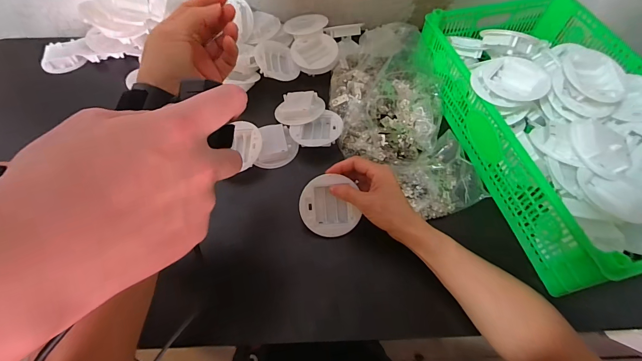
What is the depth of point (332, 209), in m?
0.451
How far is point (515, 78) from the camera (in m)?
0.458
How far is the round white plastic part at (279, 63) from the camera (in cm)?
59.9
